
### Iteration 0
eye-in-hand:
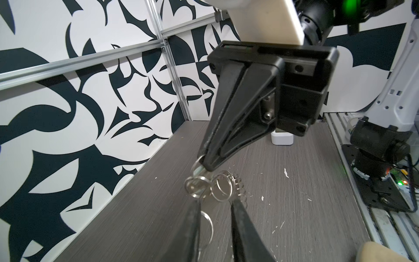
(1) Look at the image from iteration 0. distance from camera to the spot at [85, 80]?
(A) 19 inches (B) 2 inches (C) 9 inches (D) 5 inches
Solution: (A) 19 inches

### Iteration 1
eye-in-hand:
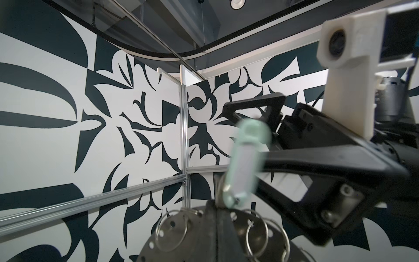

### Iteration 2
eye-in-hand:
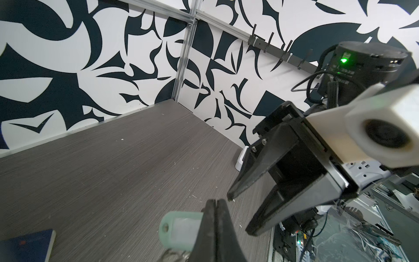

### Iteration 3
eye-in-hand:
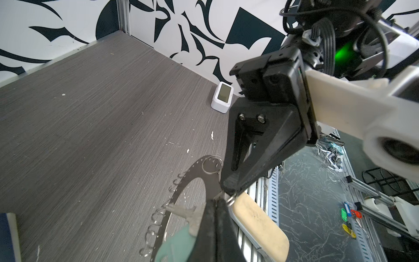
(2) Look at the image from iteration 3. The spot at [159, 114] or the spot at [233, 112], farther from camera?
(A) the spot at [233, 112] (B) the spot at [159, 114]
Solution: (B) the spot at [159, 114]
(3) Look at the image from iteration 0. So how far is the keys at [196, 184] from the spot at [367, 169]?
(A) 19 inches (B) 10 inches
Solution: (A) 19 inches
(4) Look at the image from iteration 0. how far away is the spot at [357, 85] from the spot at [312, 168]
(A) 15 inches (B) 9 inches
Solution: (A) 15 inches
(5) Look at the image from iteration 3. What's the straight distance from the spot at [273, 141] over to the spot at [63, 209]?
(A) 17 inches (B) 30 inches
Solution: (A) 17 inches
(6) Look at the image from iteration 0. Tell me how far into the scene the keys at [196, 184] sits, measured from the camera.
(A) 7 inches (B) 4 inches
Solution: (B) 4 inches
